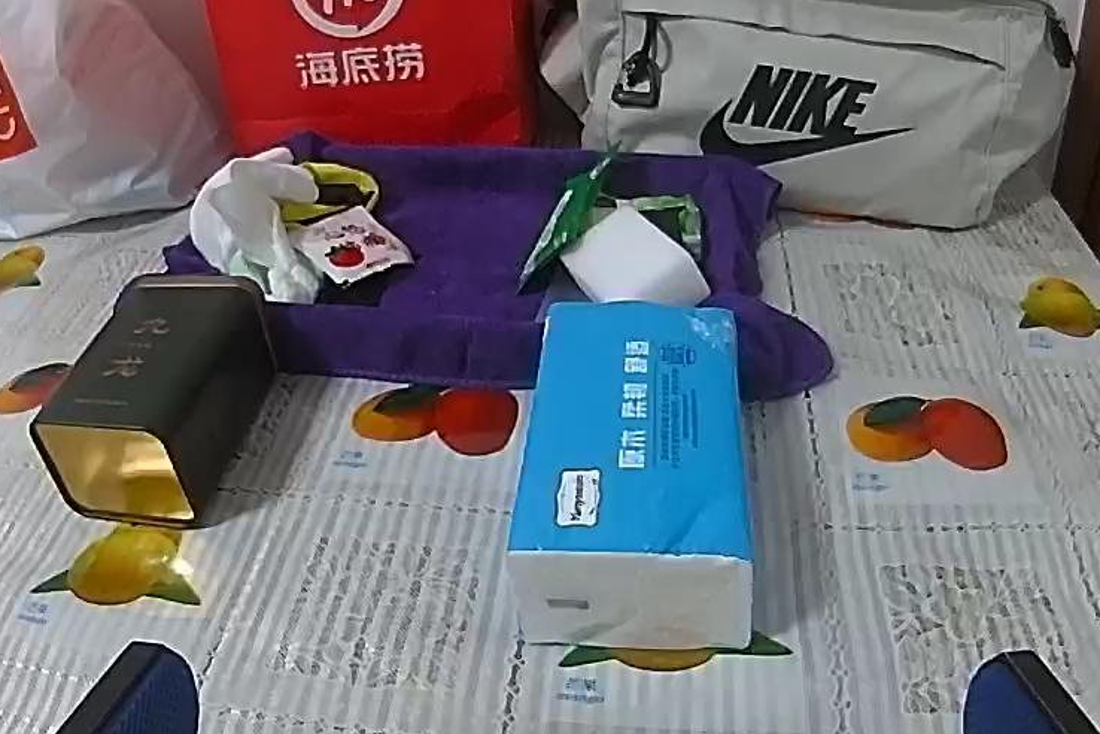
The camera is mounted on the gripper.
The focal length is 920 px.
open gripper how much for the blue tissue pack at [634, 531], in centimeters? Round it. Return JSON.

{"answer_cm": 8}

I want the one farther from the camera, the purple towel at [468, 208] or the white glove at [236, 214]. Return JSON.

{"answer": "purple towel"}

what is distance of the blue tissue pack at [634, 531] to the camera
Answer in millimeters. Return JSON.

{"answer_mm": 320}

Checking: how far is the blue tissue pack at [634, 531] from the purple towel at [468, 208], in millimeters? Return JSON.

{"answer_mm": 358}

